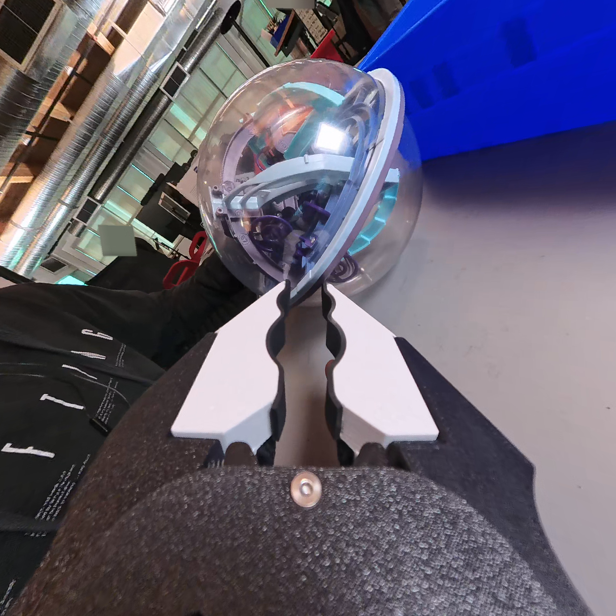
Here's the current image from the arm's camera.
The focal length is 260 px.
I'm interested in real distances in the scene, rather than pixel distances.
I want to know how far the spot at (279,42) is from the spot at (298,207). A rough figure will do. Close to 167 in.
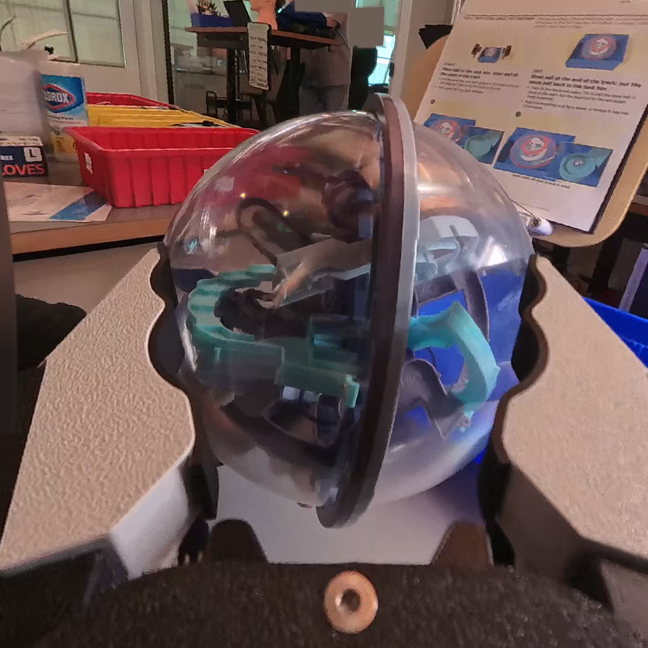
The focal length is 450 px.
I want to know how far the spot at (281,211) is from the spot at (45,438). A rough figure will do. Close to 3 in.
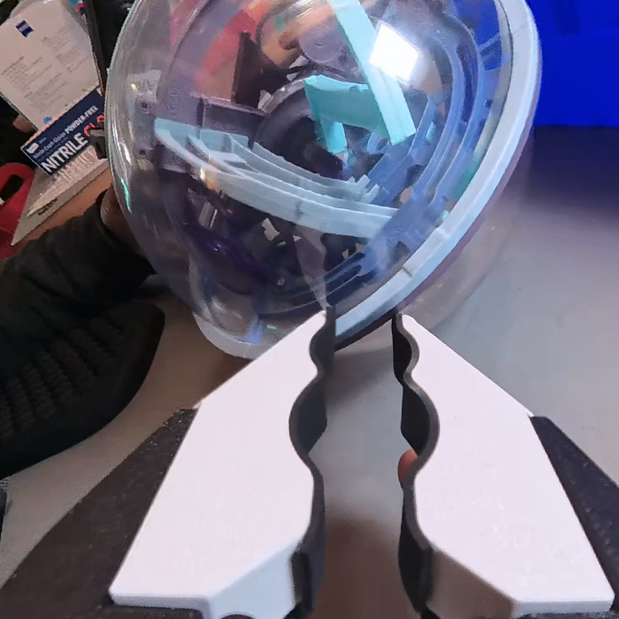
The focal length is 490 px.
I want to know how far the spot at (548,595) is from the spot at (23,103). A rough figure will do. Close to 52 in.
